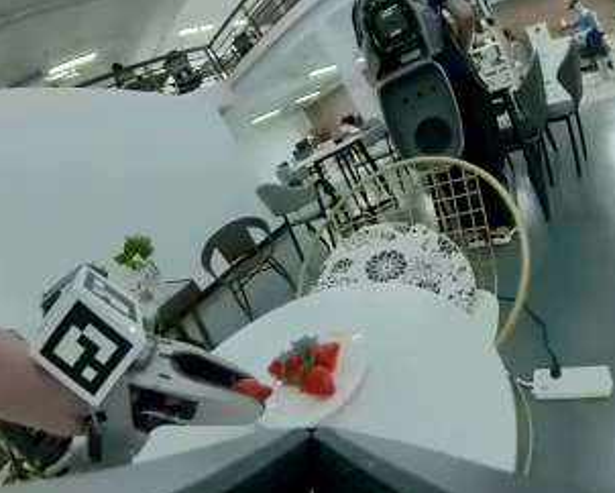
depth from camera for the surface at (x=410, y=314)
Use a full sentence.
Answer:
From where the picture was taken, the surface at (x=410, y=314) is about 13.5 in away.
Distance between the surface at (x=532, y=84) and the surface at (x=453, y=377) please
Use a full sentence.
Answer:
The surface at (x=532, y=84) and the surface at (x=453, y=377) are 64.6 in apart.
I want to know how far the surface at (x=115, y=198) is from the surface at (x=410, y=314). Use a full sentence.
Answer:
The distance separating the surface at (x=115, y=198) and the surface at (x=410, y=314) is roughly 131.4 in.
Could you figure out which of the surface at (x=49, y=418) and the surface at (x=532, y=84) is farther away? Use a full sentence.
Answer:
Between the surface at (x=49, y=418) and the surface at (x=532, y=84), the one lying at greater depth is the surface at (x=532, y=84).
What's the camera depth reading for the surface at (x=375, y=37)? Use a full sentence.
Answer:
The surface at (x=375, y=37) appears at a camera distance of 46.6 in.
